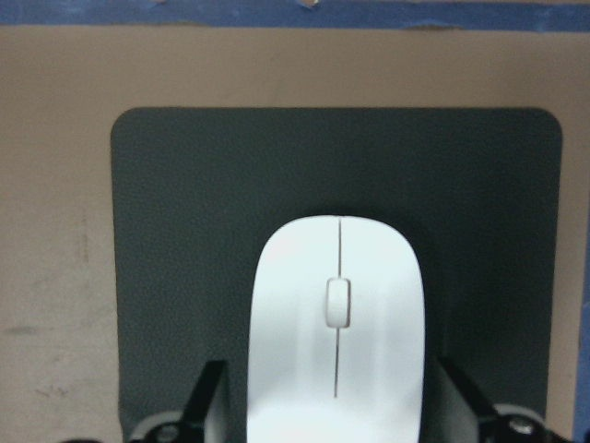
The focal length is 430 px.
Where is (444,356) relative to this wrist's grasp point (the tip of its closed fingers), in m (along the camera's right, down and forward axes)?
(0.045, -0.006, 0.004)

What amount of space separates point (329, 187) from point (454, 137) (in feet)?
0.161

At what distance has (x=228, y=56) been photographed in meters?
0.156

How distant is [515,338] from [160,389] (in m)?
0.138

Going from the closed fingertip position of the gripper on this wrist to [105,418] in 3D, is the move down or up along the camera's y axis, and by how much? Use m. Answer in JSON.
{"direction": "down", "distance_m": 0.020}

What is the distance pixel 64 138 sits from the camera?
6.27 inches

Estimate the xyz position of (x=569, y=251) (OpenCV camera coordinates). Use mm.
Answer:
(102, 11, 160)

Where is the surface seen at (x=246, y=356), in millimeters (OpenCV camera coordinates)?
(-19, 52, 165)

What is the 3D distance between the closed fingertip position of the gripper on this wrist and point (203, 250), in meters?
0.066

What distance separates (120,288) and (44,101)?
2.95 inches

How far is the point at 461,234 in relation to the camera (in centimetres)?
16.0

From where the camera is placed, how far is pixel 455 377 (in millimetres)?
134

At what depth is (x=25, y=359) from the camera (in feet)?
0.548

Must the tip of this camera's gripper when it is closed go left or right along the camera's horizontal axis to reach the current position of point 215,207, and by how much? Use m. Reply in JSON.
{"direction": "left", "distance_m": 0.042}

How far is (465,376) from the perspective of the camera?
13.5 centimetres

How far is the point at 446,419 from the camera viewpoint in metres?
0.140

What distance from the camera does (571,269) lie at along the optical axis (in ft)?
0.527

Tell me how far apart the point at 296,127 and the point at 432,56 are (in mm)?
55

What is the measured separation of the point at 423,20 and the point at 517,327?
11.9 centimetres

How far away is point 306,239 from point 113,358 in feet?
0.299

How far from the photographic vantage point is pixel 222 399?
14.4cm

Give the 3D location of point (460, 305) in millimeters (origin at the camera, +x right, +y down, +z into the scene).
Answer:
(62, 32, 162)
